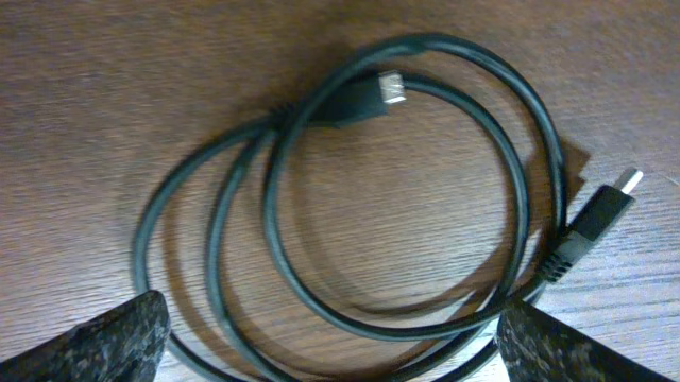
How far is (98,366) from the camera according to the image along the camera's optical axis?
6.7 cm

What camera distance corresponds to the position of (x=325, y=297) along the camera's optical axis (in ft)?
0.505

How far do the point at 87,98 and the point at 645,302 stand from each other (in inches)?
10.26

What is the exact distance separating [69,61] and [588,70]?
193mm

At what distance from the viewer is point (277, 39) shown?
0.404 ft

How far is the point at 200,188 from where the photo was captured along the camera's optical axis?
0.136 m

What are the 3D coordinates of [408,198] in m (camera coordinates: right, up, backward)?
(0.028, -0.003, -0.143)

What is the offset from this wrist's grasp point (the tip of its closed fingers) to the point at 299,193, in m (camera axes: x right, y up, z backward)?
(-0.016, 0.033, -0.044)

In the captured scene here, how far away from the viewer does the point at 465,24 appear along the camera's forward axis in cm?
12.6

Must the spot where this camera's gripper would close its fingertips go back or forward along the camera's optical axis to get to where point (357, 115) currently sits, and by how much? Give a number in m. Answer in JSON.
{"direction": "forward", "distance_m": 0.025}

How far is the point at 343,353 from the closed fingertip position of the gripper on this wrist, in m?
0.081

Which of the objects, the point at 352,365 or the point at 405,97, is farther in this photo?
the point at 352,365

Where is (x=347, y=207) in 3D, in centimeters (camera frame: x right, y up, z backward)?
(0.3, -0.7, -14.3)

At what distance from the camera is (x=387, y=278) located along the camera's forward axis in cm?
15.3

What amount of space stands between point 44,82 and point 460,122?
15.4 centimetres

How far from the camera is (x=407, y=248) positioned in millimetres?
150

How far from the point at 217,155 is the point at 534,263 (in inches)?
5.74

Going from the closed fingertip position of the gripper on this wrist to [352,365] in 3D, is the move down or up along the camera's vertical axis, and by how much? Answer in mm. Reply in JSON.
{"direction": "down", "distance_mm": 50}

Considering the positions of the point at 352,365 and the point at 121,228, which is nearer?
the point at 121,228

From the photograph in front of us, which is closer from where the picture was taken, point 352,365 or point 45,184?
point 45,184

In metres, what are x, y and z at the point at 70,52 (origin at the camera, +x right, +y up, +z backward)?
(-0.095, 0.049, -0.119)

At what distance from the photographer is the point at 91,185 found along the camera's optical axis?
133 mm

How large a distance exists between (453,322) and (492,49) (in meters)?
0.117

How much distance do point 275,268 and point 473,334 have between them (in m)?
0.097

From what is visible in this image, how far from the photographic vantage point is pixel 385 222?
0.146 metres
